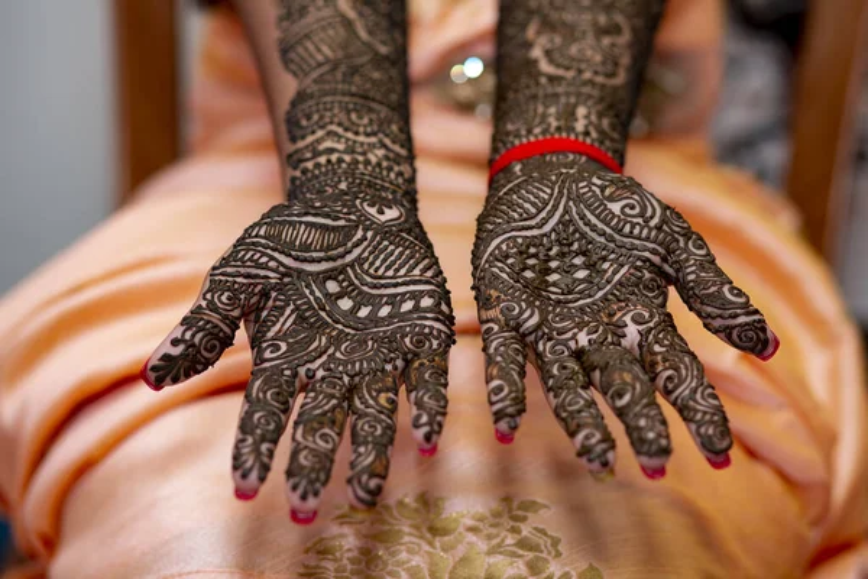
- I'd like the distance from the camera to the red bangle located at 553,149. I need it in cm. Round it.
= 56
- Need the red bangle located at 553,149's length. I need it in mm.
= 59
